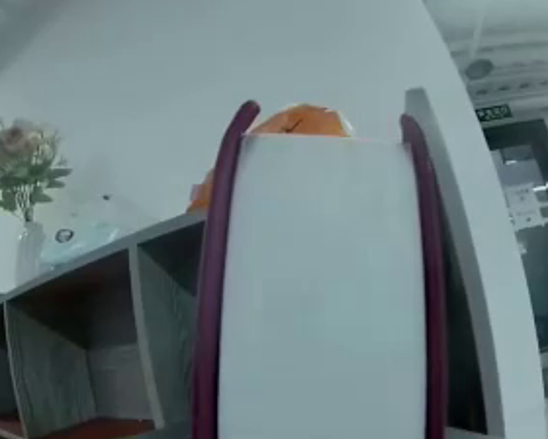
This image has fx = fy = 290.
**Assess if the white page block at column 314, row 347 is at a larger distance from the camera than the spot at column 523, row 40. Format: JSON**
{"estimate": false}

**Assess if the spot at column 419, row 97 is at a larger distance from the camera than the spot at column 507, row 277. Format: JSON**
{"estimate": false}

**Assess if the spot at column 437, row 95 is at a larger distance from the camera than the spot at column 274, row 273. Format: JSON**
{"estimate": true}

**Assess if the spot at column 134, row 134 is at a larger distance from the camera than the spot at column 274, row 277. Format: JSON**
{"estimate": true}

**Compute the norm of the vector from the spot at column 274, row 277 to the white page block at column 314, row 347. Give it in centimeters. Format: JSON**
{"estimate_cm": 1.8}

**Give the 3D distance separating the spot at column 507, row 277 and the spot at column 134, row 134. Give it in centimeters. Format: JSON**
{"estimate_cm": 58.8}

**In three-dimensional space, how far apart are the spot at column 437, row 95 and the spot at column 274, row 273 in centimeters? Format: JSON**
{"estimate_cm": 35.3}

